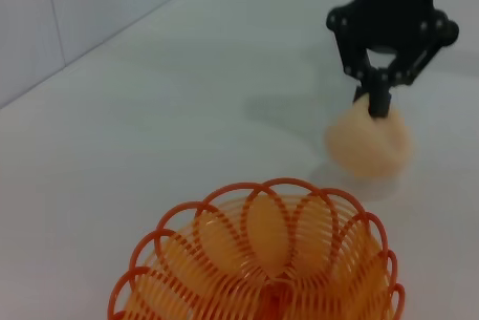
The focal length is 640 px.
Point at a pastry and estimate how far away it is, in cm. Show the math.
Position in the image: (368, 146)
Edges: (343, 114), (401, 171)
Span in the image = sqrt((401 - 343)**2 + (171 - 114)**2) = 81 px
Real span ~ 5.4 cm
Depth = focal length * real span / span in the image = 640 * 5.4 / 81 = 42.7 cm
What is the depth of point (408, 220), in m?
0.420
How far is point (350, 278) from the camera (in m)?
0.359
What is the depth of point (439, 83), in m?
0.594
